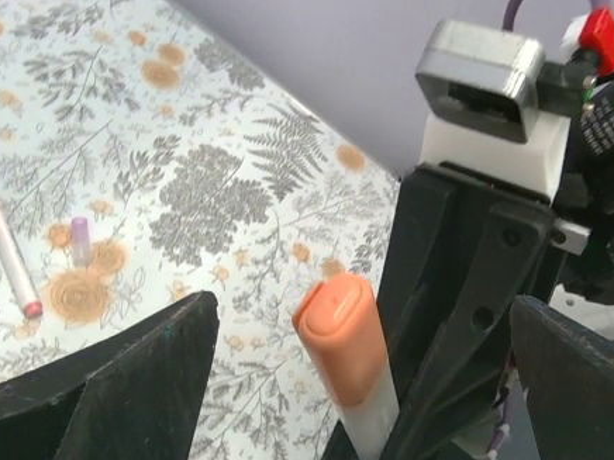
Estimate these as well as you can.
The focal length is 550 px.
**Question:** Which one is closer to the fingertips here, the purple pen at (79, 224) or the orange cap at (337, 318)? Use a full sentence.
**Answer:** Measured against the purple pen at (79, 224) and the orange cap at (337, 318), the gripper tips sit closer to the orange cap.

